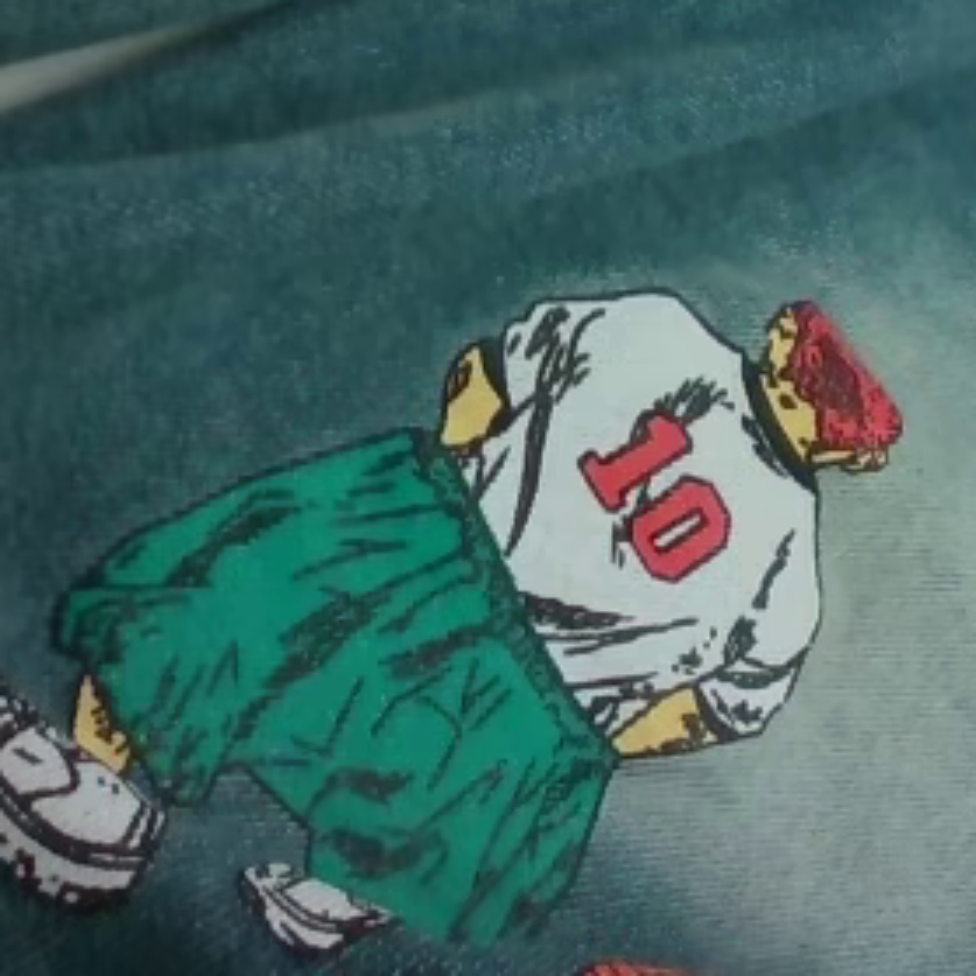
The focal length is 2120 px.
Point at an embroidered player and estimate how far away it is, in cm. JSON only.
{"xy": [428, 634], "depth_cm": 23.6}
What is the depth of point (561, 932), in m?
0.231
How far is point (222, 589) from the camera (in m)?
0.221
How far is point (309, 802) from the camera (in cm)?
21.7
